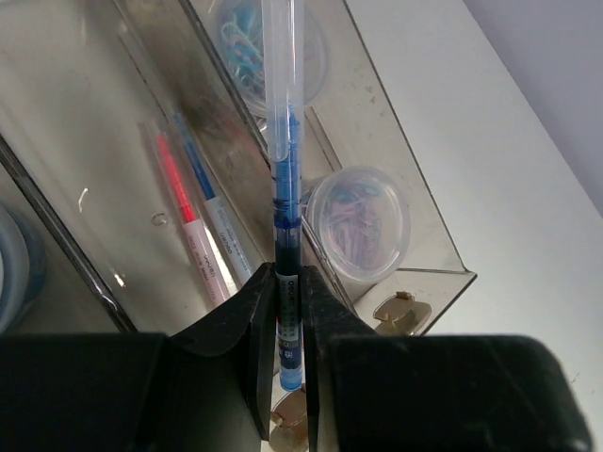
How far does the camera sit from the spot at pixel (13, 136) in inches? A rough figure will do.

6 inches

What distance separates the spot at pixel (102, 273) from the camera in inches? A rough figure will do.

7 inches

What's the camera depth reading for the spot at pixel (81, 17) in inches? A rough figure will do.

7 inches

From the camera, how far is the spot at pixel (107, 183) in inches? A rough figure will do.

7 inches

